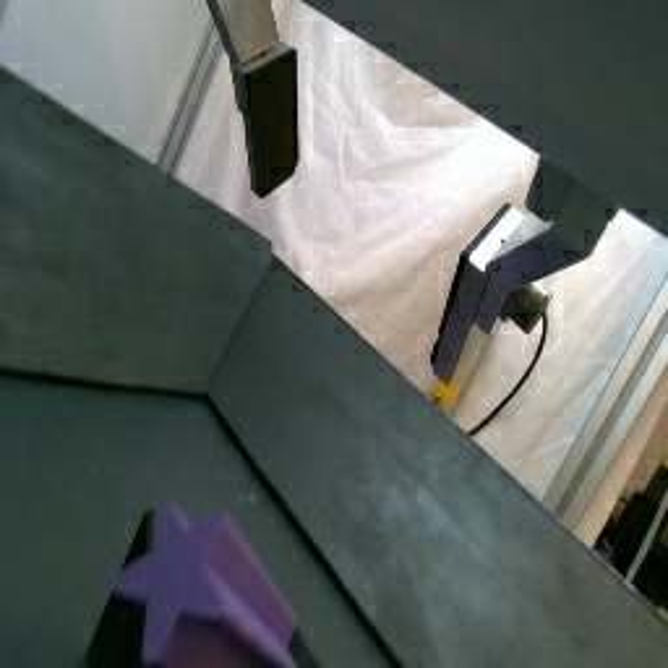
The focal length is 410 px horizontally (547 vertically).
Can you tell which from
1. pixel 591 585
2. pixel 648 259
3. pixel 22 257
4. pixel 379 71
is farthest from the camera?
pixel 379 71

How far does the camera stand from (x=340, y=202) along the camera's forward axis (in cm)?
71.2

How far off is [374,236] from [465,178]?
15.1cm

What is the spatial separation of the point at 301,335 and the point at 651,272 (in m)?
0.437

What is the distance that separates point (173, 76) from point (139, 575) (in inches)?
40.26

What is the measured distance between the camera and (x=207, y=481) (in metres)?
0.404

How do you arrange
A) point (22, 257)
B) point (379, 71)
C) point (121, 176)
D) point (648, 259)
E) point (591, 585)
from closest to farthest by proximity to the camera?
1. point (22, 257)
2. point (591, 585)
3. point (121, 176)
4. point (648, 259)
5. point (379, 71)

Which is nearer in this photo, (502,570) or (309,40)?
(502,570)

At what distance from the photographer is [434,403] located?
55.9 cm

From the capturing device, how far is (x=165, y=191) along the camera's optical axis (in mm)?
499

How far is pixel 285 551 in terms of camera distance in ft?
1.298

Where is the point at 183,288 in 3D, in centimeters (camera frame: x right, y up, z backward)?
(-17.6, 4.5, -50.5)

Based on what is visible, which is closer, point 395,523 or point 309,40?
point 395,523

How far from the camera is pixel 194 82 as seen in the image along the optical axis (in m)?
0.958

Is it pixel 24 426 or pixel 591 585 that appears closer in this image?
pixel 24 426

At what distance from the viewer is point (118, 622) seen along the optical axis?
0.213 m

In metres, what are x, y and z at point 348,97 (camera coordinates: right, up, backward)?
(0.041, 0.332, -0.754)

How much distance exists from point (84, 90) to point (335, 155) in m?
0.555

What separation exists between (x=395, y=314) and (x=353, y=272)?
0.089 metres

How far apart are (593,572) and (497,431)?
17.8 cm

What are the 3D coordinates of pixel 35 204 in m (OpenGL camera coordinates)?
(-0.267, 0.091, -0.371)

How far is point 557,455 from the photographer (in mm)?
515

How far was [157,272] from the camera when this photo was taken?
0.475 meters
